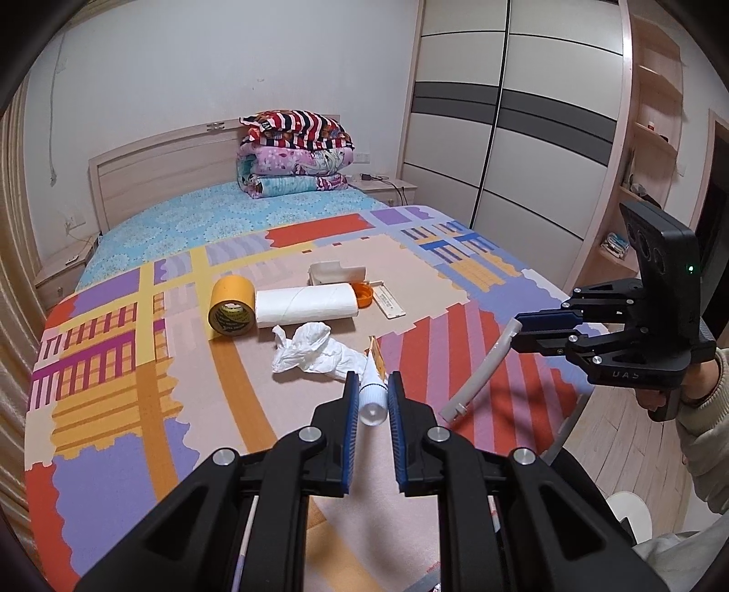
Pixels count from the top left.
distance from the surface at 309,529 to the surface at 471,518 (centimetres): 15
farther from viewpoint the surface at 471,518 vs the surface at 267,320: surface at 267,320
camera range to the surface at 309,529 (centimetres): 14
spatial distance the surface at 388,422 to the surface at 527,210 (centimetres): 181
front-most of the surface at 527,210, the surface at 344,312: surface at 344,312
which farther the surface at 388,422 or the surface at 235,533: surface at 388,422
